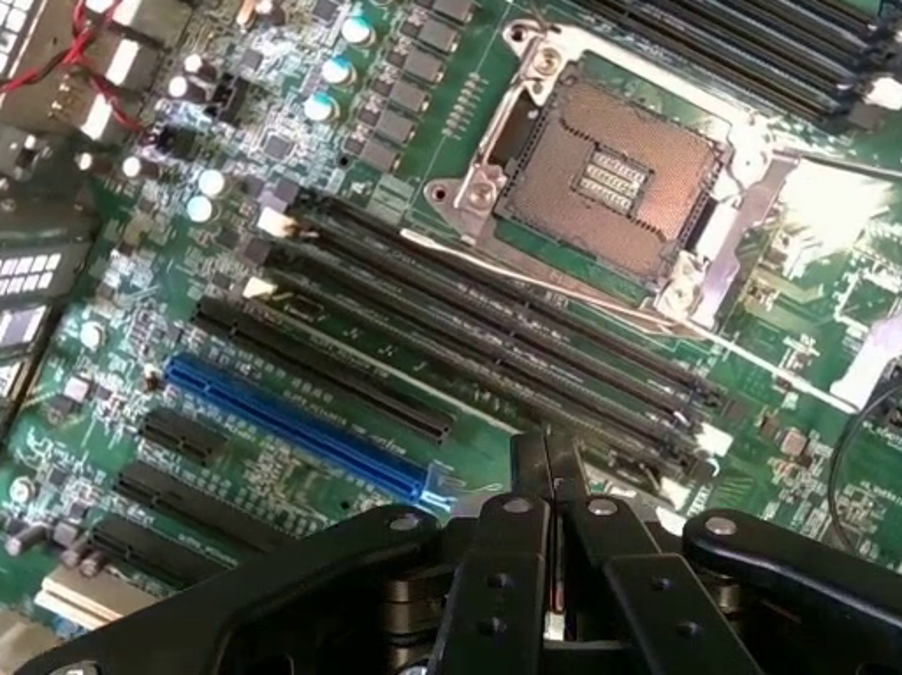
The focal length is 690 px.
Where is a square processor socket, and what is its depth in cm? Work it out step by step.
Pixel: (611, 178)
Opposite edges: (532, 141), (697, 218)
Apparent span = √((697 - 532)² + (218 - 141)²) = 182 px
Actual span ≈ 5.8 cm
Depth = focal length · actual span / apparent span = 690 · 5.8 / 182 = 22.0 cm
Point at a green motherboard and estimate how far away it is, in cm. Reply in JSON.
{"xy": [181, 248], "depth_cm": 22.5}
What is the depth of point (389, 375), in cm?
22.5
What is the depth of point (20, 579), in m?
0.232
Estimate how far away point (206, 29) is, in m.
0.221
